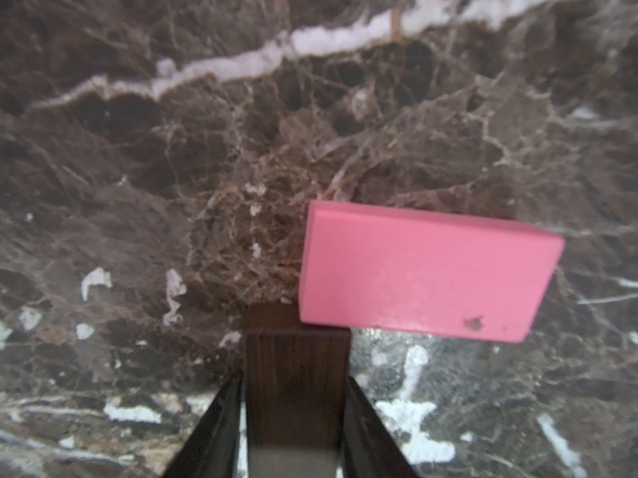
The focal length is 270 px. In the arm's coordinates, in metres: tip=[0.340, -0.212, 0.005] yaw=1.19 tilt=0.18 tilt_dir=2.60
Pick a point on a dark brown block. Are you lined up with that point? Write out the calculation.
Dark brown block: pixel (295, 355)
Going straight down, the gripper lands at: (289, 390)
Error right in the image ≈ 0.002 m
Error up in the image ≈ 0.025 m
Image right, in the arm's axes = (cos(yaw), sin(yaw)) = (cos(1.19), sin(1.19)) = (0.372, 0.928)
Image up, in the arm's axes = (-sin(yaw), cos(yaw)) = (-0.928, 0.372)
Move = error right * image right + error up * image up = 0.002 * (0.372, 0.928) + 0.025 * (-0.928, 0.372) = (-0.022, 0.011) m
New position = tip + move = (0.340, -0.212) + (-0.022, 0.011) = (0.318, -0.201) m
Length of the move = sqrt((-0.022)^2 + 0.011^2) = 0.025 m
Lined up (within 0.02 m)? 0.025 >= 0.02, so no
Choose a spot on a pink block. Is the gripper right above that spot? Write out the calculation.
Pink block: pixel (405, 270)
Going straight down, the gripper lands at: (289, 390)
Error right in the image ≈ 0.029 m
Error up in the image ≈ 0.049 m
Image right, in the arm's axes = (cos(yaw), sin(yaw)) = (cos(1.19), sin(1.19)) = (0.372, 0.928)
Image up, in the arm's axes = (-sin(yaw), cos(yaw)) = (-0.928, 0.372)
Move = error right * image right + error up * image up = 0.029 * (0.372, 0.928) + 0.049 * (-0.928, 0.372) = (-0.035, 0.045) m
New position = tip + move = (0.340, -0.212) + (-0.035, 0.045) = (0.305, -0.167) m
Length of the move = sqrt((-0.035)^2 + 0.045^2) = 0.057 m
Lined up (within 0.02 m)? 0.057 >= 0.02, so no
